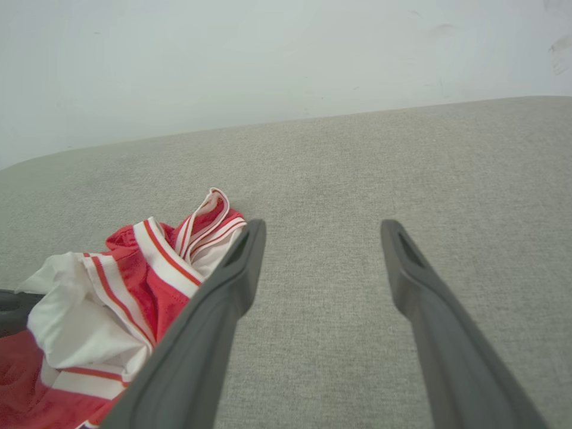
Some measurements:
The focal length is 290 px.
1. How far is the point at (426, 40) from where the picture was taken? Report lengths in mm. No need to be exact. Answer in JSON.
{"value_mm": 475}
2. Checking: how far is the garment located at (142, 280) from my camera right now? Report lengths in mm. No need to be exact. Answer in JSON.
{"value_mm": 210}
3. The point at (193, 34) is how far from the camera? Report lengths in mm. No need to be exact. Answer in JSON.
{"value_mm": 548}
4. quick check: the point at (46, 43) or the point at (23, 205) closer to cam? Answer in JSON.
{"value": "point at (23, 205)"}
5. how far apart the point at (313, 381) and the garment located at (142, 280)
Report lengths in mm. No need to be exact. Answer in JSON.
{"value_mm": 132}
